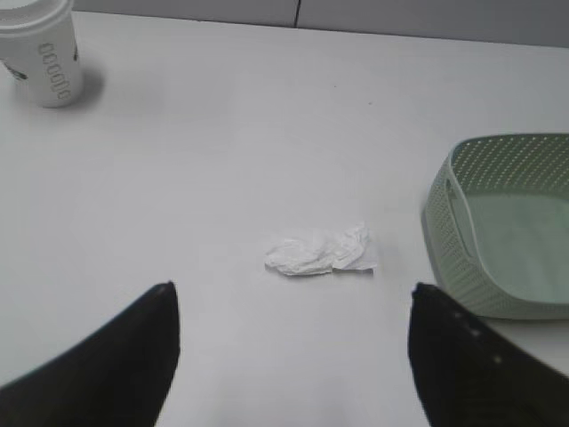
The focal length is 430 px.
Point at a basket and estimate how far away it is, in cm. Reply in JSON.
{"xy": [496, 209], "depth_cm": 46.8}
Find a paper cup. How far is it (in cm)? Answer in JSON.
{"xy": [38, 46], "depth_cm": 38.2}
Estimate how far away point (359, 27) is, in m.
0.585
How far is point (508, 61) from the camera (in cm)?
60.3
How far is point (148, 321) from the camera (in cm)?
9.7
